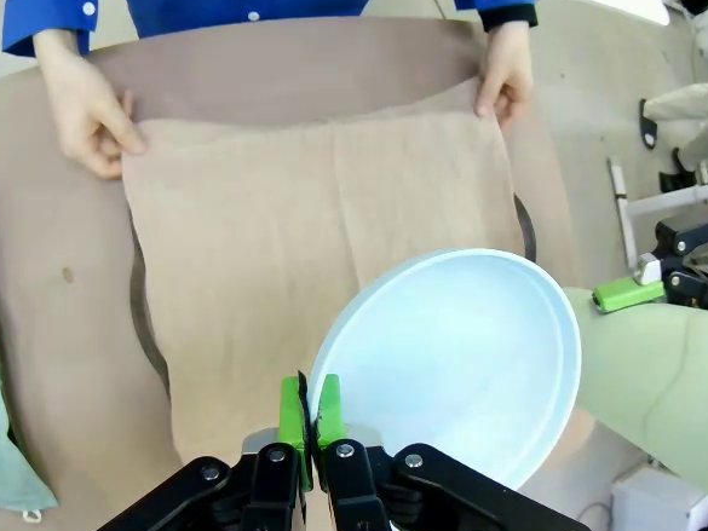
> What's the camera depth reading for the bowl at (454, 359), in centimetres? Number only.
16.9
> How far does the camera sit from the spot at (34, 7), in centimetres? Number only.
26.1
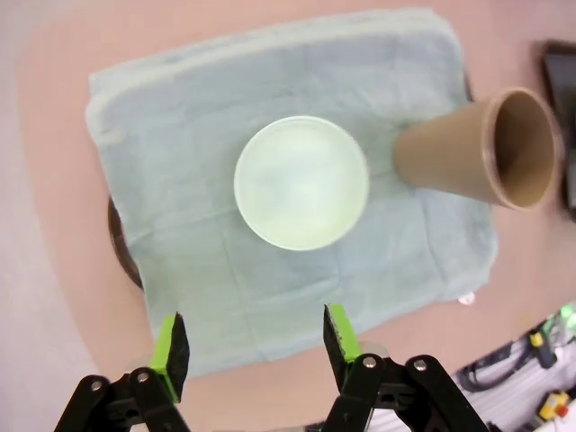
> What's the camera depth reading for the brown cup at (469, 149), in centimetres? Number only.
18.5
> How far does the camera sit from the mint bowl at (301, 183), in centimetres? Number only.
30.2
